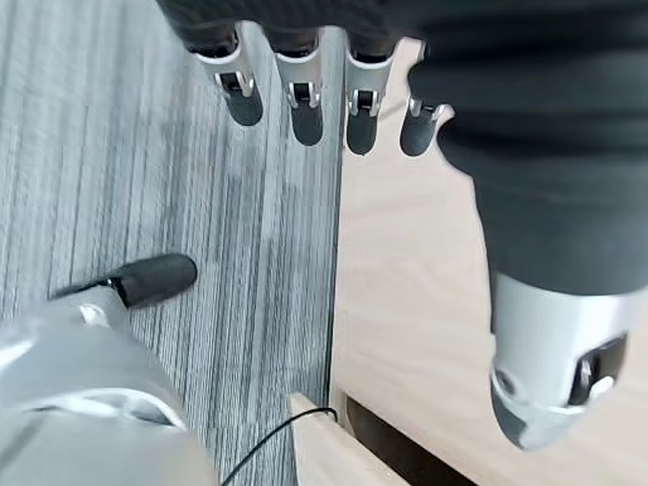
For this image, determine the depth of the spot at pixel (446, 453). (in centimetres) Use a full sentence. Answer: From the lens, the spot at pixel (446, 453) is about 42 centimetres away.
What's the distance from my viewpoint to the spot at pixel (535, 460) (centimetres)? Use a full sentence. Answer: The spot at pixel (535, 460) sits 33 centimetres from the camera.
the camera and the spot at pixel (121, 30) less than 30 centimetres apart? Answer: No.
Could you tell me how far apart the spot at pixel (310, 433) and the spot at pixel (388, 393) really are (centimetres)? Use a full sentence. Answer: The estimated distance from the spot at pixel (388, 393) to the spot at pixel (310, 433) is 16 centimetres.
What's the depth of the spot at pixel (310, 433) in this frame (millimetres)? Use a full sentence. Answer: From where the picture was taken, the spot at pixel (310, 433) is about 614 millimetres away.
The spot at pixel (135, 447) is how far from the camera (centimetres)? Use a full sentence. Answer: From the lens, the spot at pixel (135, 447) is about 18 centimetres away.
